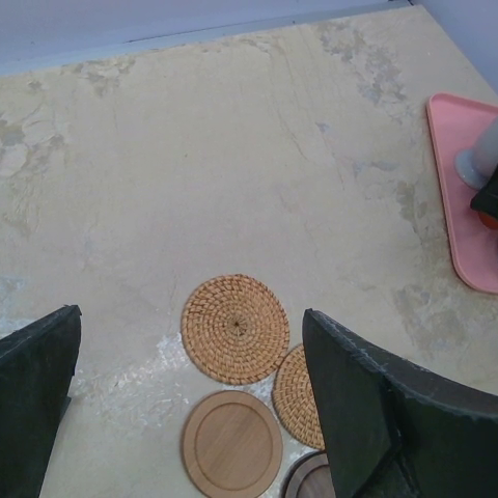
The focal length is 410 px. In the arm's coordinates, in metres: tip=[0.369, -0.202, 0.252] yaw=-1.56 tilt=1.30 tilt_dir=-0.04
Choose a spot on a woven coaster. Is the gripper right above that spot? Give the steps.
Woven coaster: pixel (234, 328)
Where the gripper would land: (152, 394)
Error right in the picture ≈ 0.075 m
Error up in the picture ≈ 0.062 m
Picture right, in the arm's axes = (cos(yaw), sin(yaw)) = (cos(-1.56), sin(-1.56)) = (0.011, -1.000)
Picture up, in the arm's axes = (-sin(yaw), cos(yaw)) = (1.000, 0.011)
Move = error right × picture right + error up × picture up = 0.075 × (0.011, -1.000) + 0.062 × (1.000, 0.011) = (0.063, -0.074) m
New position = tip + move = (0.369, -0.202) + (0.063, -0.074) = (0.432, -0.276) m
Distance to move = √(0.063² + (-0.074)²) = 0.097 m
Lined up (within 0.02 m)? 0.097 ≥ 0.02, so no
